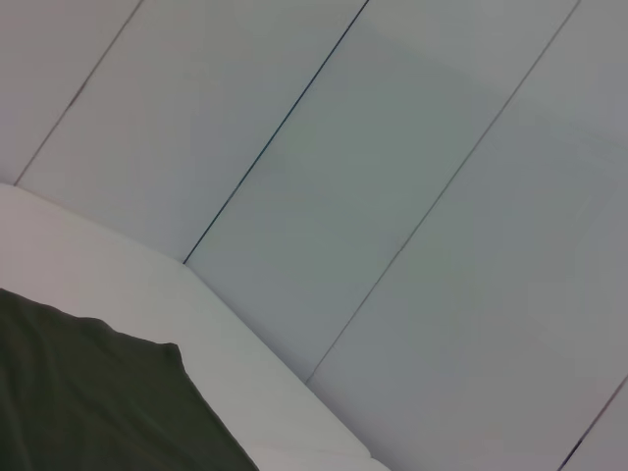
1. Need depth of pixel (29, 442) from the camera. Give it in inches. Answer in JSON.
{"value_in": 15.9}
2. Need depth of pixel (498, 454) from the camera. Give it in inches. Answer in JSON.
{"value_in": 34.2}
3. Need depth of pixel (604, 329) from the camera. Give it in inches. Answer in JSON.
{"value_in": 33.5}
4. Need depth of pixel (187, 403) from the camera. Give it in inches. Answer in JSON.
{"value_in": 24.6}
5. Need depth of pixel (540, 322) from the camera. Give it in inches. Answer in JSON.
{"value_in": 35.4}
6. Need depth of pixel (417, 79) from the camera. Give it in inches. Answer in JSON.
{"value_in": 45.1}
